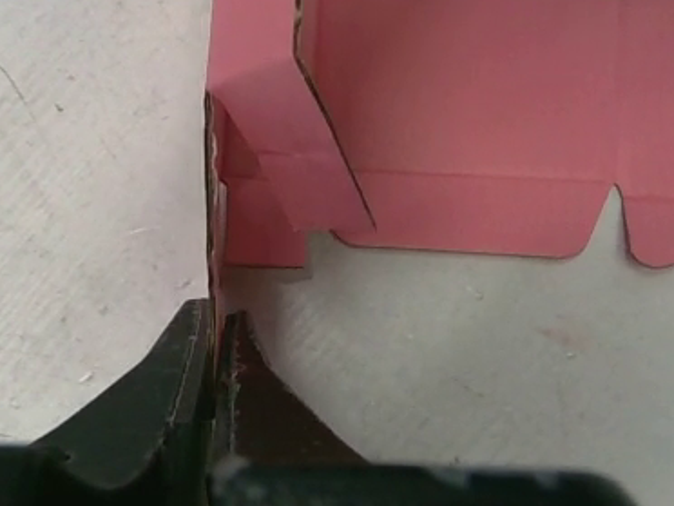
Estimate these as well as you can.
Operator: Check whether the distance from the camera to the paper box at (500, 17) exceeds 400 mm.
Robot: no
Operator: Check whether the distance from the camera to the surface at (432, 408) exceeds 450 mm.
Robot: no
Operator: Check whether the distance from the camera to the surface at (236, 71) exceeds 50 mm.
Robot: yes
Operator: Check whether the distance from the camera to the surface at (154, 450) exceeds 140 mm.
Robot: no
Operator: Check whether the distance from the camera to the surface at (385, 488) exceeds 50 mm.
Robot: no
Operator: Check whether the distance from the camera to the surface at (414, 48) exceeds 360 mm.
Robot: no
